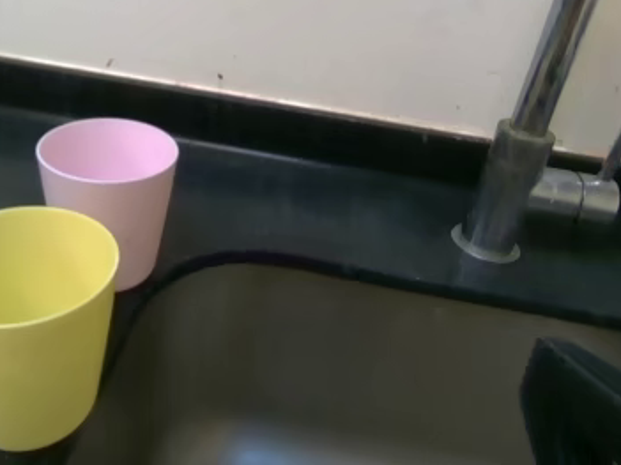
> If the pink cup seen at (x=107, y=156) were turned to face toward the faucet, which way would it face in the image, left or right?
right
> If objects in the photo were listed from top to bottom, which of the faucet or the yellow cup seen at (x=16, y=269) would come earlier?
the faucet
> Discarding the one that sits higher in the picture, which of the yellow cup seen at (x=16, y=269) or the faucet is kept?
the yellow cup
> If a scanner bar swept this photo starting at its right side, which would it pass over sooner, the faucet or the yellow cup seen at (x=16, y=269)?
the faucet
